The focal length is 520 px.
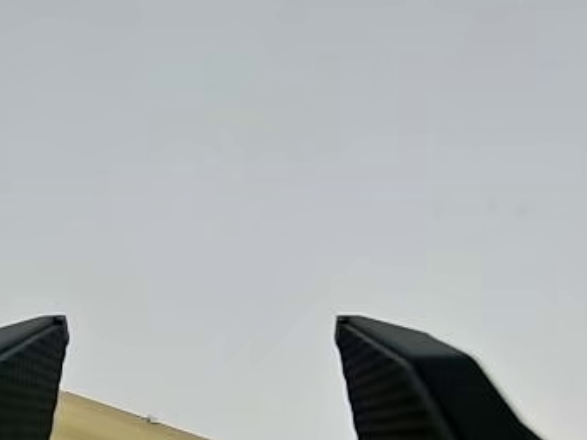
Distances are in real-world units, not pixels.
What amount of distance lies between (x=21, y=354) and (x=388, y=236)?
2.255ft

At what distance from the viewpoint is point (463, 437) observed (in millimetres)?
63

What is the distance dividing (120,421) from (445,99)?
645mm

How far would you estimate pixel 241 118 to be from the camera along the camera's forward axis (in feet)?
2.576

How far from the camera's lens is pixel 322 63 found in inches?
30.21

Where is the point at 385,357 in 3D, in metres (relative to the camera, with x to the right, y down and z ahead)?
(0.013, 0.021, 0.079)

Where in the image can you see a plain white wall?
(206, 42)

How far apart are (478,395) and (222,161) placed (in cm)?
73.7

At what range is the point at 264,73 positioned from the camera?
781 mm

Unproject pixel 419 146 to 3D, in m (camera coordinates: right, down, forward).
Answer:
(0.160, -0.093, 0.738)

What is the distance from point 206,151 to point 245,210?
107 millimetres

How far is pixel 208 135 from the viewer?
2.599ft

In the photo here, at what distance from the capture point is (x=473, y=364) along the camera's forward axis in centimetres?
7.5

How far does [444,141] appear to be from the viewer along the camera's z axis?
732 millimetres

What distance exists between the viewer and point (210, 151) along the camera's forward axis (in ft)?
2.595
